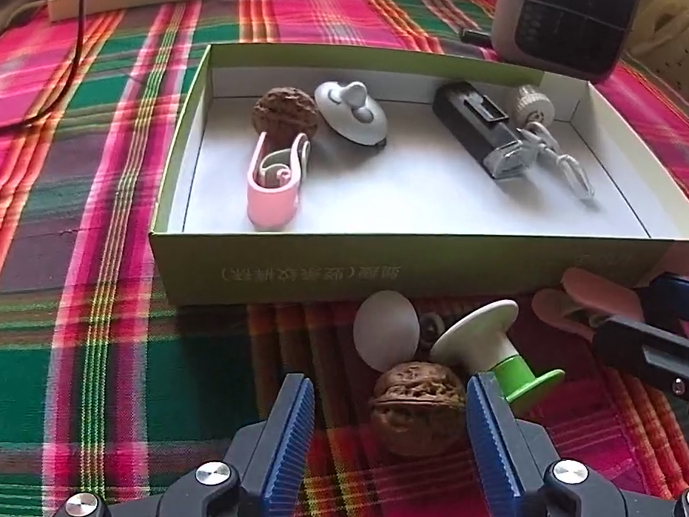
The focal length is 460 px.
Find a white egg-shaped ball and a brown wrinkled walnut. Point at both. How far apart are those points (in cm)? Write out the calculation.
White egg-shaped ball: pixel (385, 330), depth ≈ 13.7 cm
Brown wrinkled walnut: pixel (417, 408), depth ≈ 12.1 cm
Gap across the image ≈ 2.2 cm
Depth gap = 13.7 - 12.1 = 1.6 cm
Total distance = √(gap across the image² + depth gap²) = √(2.2² + 1.6²) = 2.7 cm
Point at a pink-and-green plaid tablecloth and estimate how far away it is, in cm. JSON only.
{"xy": [19, 358], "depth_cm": 12.2}
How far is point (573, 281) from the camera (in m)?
0.160
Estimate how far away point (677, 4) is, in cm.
51.4
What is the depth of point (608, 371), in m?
0.167
